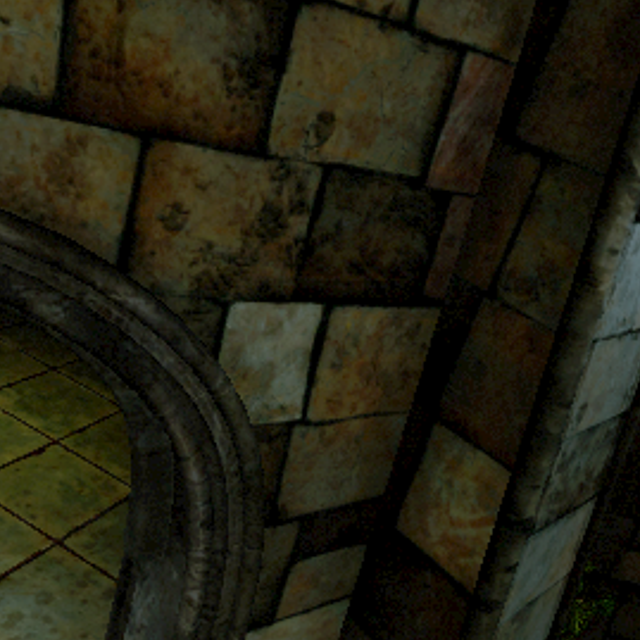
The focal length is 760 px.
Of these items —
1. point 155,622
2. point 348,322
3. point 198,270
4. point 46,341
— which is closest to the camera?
point 198,270

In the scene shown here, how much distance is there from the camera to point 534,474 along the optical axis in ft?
8.39

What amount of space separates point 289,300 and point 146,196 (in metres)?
0.59

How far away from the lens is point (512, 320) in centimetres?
268

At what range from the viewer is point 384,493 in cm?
314

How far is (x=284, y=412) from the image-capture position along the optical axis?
2594mm

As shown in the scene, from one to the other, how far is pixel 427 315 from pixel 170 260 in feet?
3.61

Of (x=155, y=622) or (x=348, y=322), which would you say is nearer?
(x=348, y=322)

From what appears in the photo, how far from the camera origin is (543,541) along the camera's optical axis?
291 centimetres

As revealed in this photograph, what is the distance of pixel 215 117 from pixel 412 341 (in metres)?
1.20

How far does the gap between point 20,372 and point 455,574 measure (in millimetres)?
7365

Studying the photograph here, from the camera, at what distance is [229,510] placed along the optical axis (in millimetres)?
2532

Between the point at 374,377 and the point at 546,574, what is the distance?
1145 mm

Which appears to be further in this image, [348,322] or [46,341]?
[46,341]

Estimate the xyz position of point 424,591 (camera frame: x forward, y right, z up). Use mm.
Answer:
(3000, 420, -1104)

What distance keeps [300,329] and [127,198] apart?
0.74 m

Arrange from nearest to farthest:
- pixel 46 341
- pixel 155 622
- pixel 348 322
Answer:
pixel 348 322 < pixel 155 622 < pixel 46 341

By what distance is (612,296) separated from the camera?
254 cm

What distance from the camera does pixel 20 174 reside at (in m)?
1.88

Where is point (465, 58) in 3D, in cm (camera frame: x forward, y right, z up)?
(248, 46, 81)

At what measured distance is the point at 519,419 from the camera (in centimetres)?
266

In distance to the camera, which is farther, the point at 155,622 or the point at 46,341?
the point at 46,341

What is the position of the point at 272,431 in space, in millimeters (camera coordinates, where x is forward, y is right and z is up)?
(2592, -166, -395)
